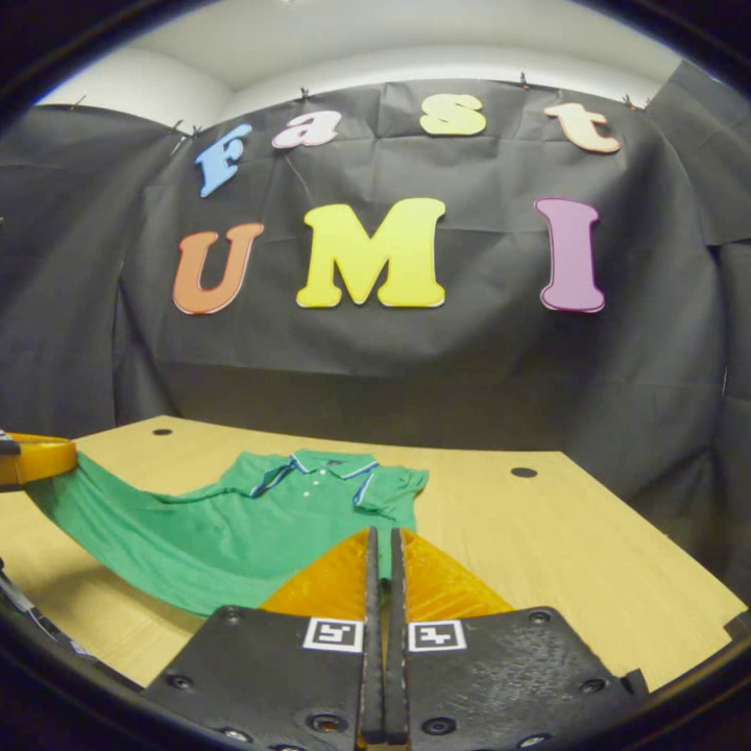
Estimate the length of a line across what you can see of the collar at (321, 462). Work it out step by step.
Actual size ≈ 16.1 cm
Edges: (291, 460), (375, 467)
Size in pixels = sqrt((375 - 291)^2 + (467 - 460)^2) = 84 px
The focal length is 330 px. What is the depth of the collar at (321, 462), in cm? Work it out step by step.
Distance from the camera = focal length * actual size / size in pixels = 330 * 16.1 / 84 = 63.3 cm
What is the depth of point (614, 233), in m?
0.582
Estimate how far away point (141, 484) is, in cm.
42.7
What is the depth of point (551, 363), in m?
0.671
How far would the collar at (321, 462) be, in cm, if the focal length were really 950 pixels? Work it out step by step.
Distance from the camera = focal length * actual size / size in pixels = 950 * 16.1 / 84 = 182.1 cm
